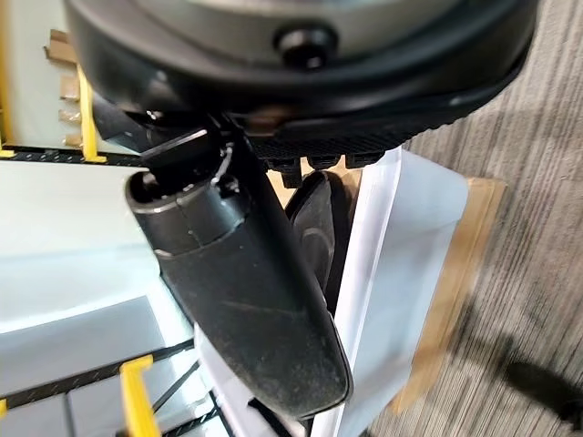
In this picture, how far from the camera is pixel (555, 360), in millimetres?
Roughly 484mm from the viewpoint.

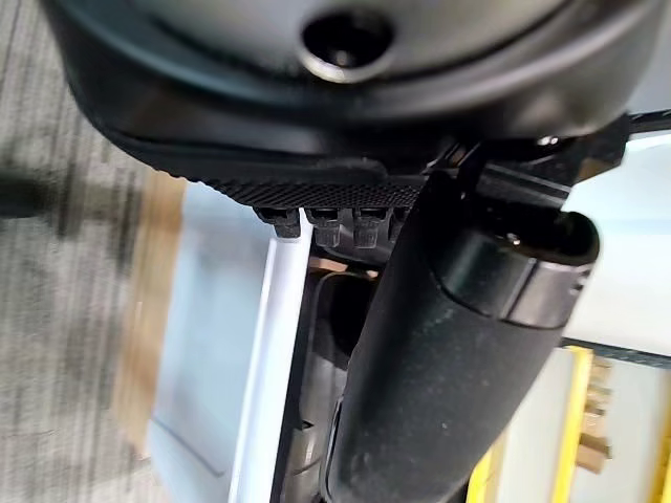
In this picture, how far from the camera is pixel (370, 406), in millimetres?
Roughly 80mm from the viewpoint.

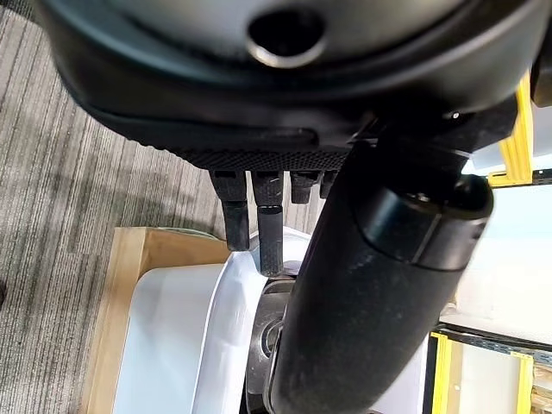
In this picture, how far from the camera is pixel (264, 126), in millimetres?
Roughly 63mm from the viewpoint.

